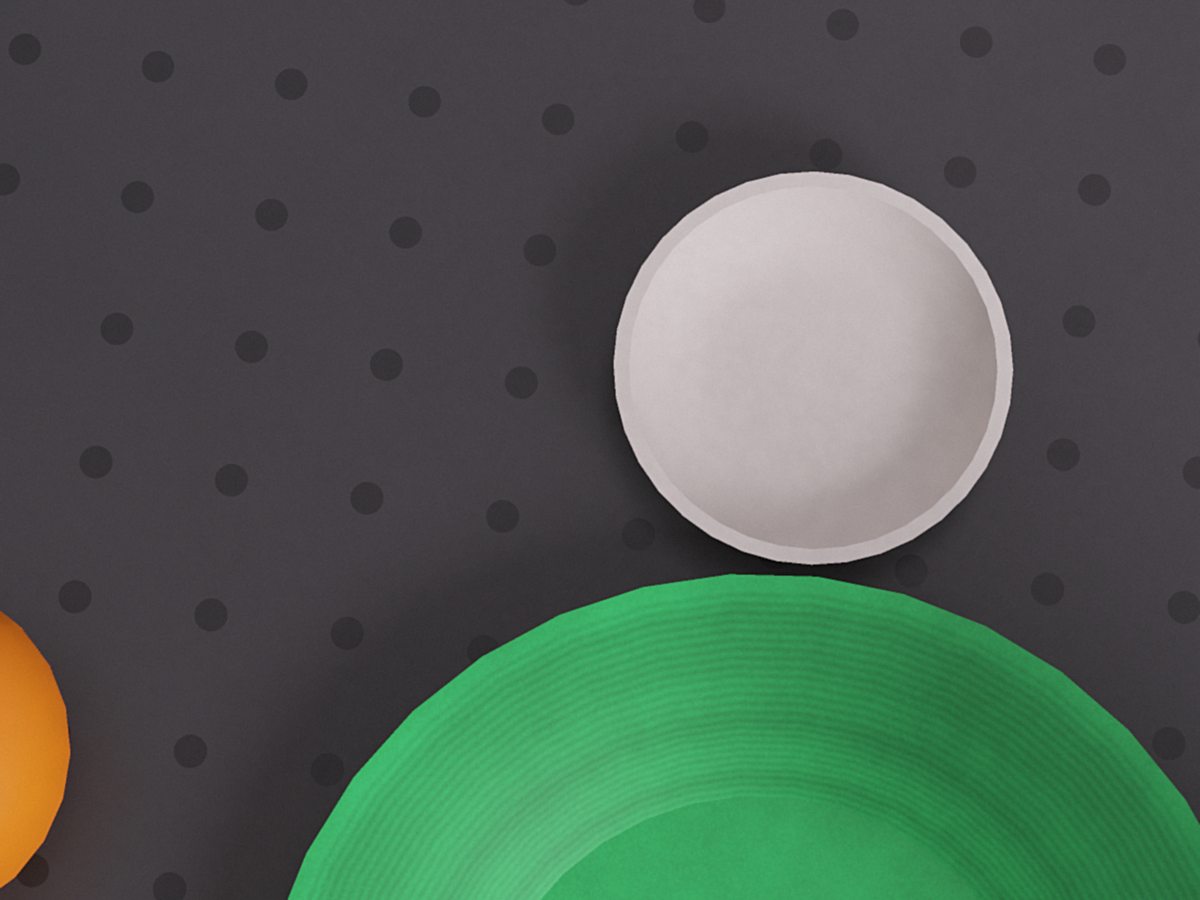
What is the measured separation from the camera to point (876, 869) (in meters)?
0.799

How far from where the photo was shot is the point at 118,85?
0.829 meters

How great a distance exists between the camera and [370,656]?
810mm

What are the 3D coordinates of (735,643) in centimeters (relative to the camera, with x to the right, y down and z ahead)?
(2.7, 3.8, 79.6)

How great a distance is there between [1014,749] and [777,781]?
0.047 m

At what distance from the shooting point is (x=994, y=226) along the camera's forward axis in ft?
2.703

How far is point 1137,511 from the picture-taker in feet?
2.673

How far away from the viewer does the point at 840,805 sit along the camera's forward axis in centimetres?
80.1

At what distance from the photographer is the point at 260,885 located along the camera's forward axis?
2.632ft

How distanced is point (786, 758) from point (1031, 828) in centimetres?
5.0

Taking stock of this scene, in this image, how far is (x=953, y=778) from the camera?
79.6 cm

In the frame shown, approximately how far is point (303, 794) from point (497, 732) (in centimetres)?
4.3

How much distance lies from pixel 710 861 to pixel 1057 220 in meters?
0.148

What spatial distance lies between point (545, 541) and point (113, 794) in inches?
3.92

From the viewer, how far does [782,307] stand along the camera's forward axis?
2.681ft

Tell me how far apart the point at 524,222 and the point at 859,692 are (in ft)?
0.388

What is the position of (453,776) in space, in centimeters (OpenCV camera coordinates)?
(-2.9, 6.4, 79.2)

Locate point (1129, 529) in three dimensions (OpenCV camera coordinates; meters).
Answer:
(0.106, 0.016, 0.814)
